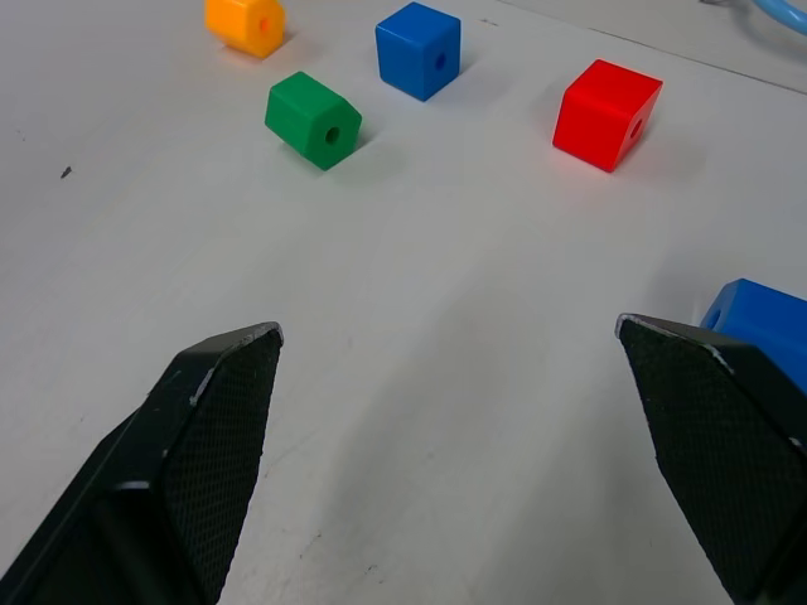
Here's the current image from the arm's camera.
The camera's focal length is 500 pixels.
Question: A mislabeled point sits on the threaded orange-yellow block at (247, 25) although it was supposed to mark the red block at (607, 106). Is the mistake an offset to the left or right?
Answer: Left.

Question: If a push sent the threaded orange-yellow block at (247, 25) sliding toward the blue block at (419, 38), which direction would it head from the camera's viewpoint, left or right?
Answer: Right.

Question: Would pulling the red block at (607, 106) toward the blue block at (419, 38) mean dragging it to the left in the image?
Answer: Yes.

